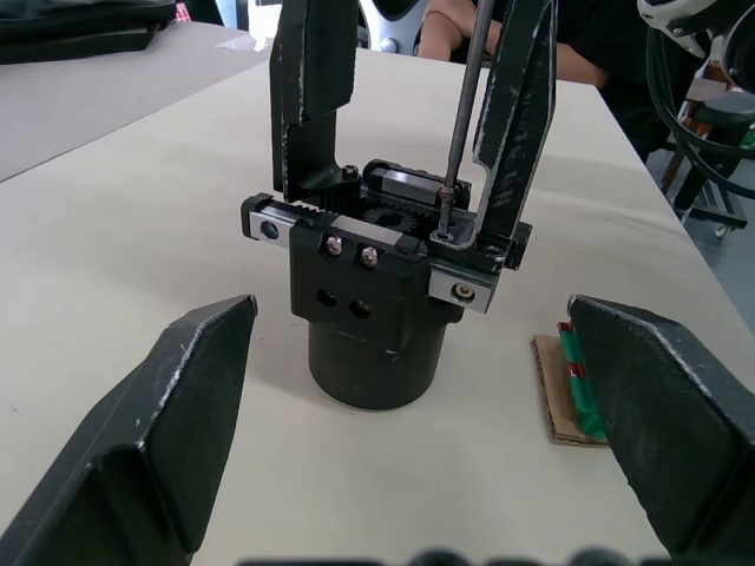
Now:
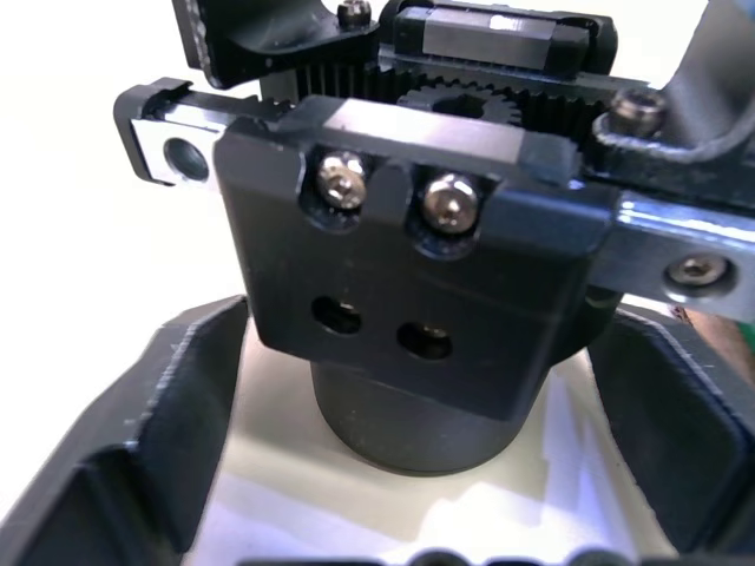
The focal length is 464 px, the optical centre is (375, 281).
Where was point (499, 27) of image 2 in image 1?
[416, 183]
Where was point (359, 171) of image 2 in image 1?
[340, 243]
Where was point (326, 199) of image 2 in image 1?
[327, 251]
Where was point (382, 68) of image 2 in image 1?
[361, 196]
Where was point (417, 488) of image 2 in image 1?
[359, 417]
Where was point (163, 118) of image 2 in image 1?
[261, 211]
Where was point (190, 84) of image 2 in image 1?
[272, 196]
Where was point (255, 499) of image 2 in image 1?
[270, 412]
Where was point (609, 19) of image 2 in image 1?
[469, 184]
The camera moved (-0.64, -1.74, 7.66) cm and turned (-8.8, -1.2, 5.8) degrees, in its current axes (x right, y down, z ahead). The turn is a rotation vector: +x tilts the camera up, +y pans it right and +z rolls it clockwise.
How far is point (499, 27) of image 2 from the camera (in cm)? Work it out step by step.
Match in image 1: (416, 183)
Lens distortion: small
Corrected for the turn = (416, 183) rotated by (8.8, 1.2, -5.8) degrees = (414, 101)
Disparity in x = 414 - 499 = -85 px
Pixels from centre = 414 - 375 = 39 px
Depth = (focal length × move right - pixels from centre × move ahead) / disparity = (464 × (-0.64) - 39 × 7.66) / (-85) = (-296.96 - 298.74) / (-85) = -595.7 / (-85) = 7.0 cm
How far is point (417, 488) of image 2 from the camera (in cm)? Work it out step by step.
Match in image 1: (359, 417)
Lens distortion: small
Corrected for the turn = (359, 417) rotated by (8.8, 1.2, -5.8) degrees = (379, 343)
Disparity in y = 343 - 488 = -145 px
Pixels from centre = 343 - 281 = 62 px
Depth = (focal length × move down - pixels from centre × move ahead) / disparity = (464 × (-1.74) - 62 × 7.66) / (-145) = (-807.36 - 474.92) / (-145) = -1282.28 / (-145) = 8.8 cm
